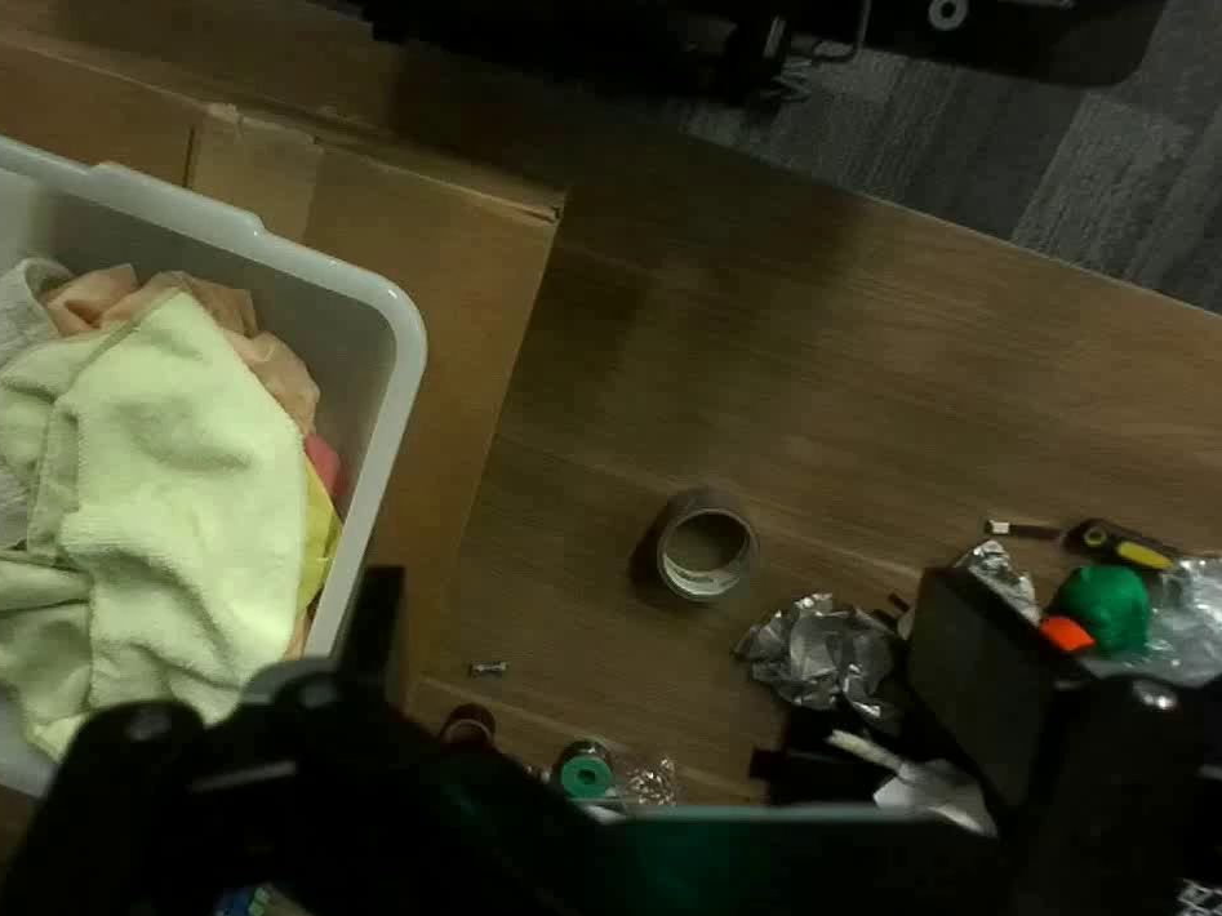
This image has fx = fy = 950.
Which way the pale green cloth located at [140, 604] moves to reach the tape roll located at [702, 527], left or right in the image: right.
depth from camera, the pale green cloth located at [140, 604] vs the tape roll: closer
